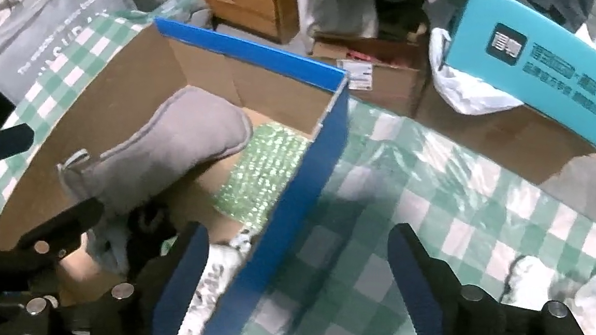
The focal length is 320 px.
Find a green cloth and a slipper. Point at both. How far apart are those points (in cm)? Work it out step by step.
Green cloth: at (260, 175), depth ≈ 30.0 cm
Slipper: at (176, 155), depth ≈ 27.9 cm
Difference in the image plane ≈ 7.9 cm
Depth difference = 30.0 − 27.9 = 2.1 cm
Total distance = √(difference in the image plane² + depth difference²) = √(7.9² + 2.1²) = 8.2 cm
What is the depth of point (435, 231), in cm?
27.0
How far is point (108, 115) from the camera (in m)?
0.292
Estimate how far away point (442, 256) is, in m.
0.260
